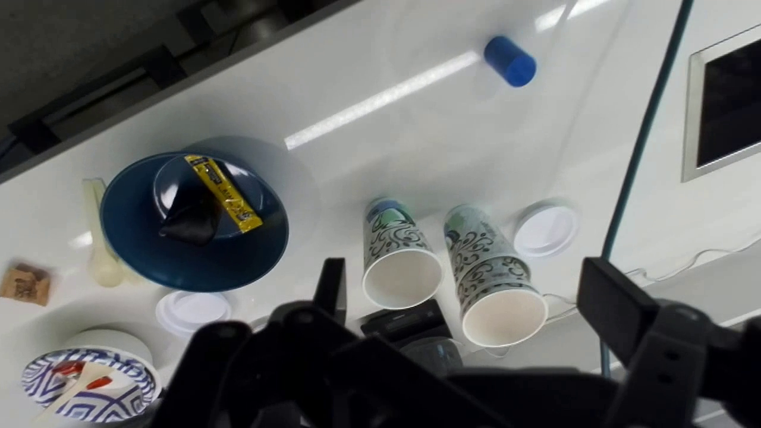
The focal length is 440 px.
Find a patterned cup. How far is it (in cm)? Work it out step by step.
Position in the image: (402, 277)
Edges: (402, 308), (403, 206)
Span in pixels = sqrt((403 - 402)^2 + (308 - 206)^2) = 102 px
Physical span ≈ 11.8 cm
Depth = focal length * physical span / span in pixels = 440 * 11.8 / 102 = 50.9 cm
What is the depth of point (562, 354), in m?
0.744
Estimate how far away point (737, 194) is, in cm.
61.8
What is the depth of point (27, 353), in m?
0.602
